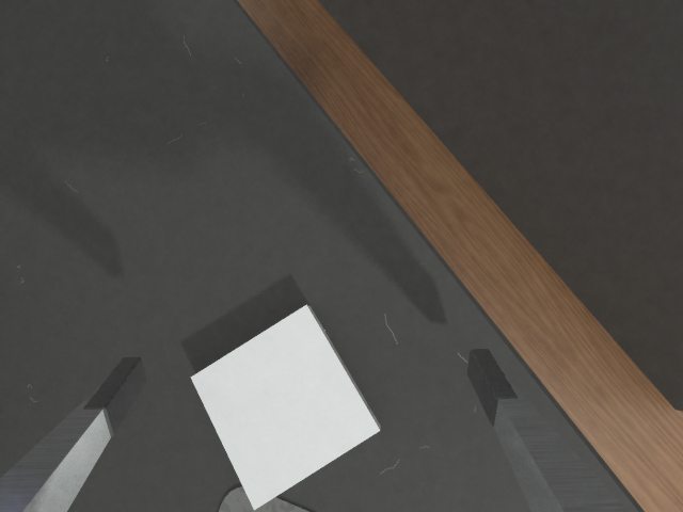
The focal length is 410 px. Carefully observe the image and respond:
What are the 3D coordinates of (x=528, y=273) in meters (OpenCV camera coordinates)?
(0.425, 0.040, 0.921)

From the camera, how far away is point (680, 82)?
1.360 ft

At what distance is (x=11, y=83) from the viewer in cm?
20.0

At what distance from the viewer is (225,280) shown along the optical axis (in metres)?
0.165

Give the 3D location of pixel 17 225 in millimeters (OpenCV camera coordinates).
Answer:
(-146, -14, 183)

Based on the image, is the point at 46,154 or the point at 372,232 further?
the point at 46,154

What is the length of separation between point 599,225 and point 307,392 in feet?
2.282

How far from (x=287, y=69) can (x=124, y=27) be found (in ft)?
0.291

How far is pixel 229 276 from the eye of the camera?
0.165 metres

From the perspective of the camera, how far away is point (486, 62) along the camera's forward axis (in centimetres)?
66.7

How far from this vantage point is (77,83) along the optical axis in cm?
19.5

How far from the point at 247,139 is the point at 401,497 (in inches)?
6.04

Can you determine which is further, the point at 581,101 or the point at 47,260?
the point at 581,101

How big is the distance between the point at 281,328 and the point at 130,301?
2.68 inches

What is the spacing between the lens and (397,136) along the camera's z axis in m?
1.031

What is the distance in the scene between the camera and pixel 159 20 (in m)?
0.198

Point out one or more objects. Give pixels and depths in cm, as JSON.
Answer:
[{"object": "tile", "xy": [284, 405], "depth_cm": 14.4}]

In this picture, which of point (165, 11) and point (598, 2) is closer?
point (165, 11)
